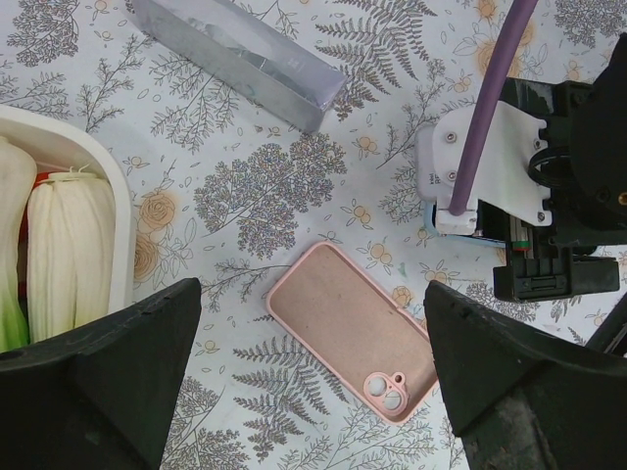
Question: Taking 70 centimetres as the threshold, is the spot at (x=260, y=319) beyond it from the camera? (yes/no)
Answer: No.

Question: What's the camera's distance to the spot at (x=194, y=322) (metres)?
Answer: Approximately 0.142 metres.

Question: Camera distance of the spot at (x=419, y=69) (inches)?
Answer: Depth: 13.6 inches.

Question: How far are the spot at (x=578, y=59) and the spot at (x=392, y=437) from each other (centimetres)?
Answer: Estimated: 39.2 centimetres.

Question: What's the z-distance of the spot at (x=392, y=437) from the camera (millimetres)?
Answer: Roughly 312 millimetres from the viewpoint.

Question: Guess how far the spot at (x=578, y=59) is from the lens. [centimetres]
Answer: Roughly 36.6 centimetres from the viewpoint.

